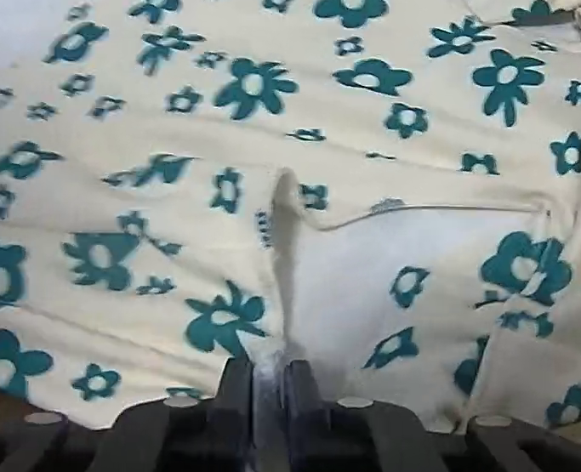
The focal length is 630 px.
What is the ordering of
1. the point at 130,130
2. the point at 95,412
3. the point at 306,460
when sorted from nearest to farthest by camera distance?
the point at 306,460 → the point at 95,412 → the point at 130,130

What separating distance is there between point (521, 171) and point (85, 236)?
0.146 m

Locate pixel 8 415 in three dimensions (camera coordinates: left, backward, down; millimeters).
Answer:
(87, -178, 56)

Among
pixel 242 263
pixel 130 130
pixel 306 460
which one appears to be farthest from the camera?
pixel 130 130

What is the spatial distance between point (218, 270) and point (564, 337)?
0.100 metres

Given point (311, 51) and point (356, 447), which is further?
point (311, 51)

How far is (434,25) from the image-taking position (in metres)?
0.245

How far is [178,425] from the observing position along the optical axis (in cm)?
9.3

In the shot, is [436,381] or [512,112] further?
[512,112]

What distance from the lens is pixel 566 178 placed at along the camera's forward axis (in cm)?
19.0

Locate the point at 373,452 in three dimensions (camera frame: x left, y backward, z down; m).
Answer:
(-0.011, -0.083, 0.029)

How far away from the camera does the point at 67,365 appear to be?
0.180 metres

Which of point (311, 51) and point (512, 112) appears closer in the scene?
point (512, 112)

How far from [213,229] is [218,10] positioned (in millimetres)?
126

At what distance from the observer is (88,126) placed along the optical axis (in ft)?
0.795

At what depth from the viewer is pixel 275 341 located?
6.49 inches

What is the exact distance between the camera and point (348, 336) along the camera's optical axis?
0.567 ft

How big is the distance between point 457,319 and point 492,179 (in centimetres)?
5.4

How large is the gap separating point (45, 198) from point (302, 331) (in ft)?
0.364

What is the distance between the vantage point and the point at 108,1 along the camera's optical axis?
299 millimetres

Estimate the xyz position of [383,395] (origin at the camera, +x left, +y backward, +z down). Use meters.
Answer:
(-0.022, -0.149, 0.038)

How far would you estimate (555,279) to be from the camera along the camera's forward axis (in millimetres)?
170

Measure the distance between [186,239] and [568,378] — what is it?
119mm
